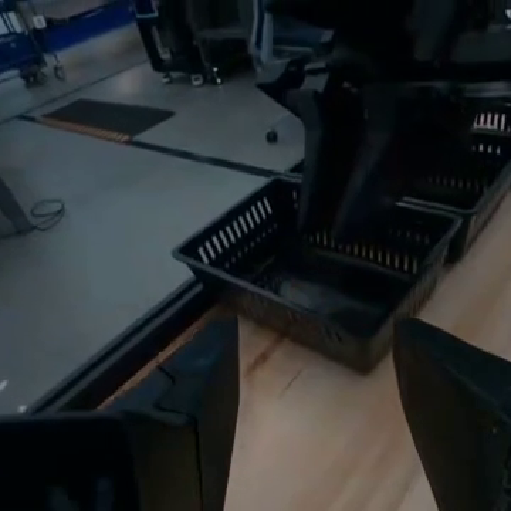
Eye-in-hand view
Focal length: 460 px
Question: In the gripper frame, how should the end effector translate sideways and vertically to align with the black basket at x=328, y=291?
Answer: right by 1.0 centimetres; down by 7.6 centimetres

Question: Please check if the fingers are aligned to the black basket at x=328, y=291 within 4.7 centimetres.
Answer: no

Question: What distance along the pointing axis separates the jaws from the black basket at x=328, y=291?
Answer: 20.0 centimetres

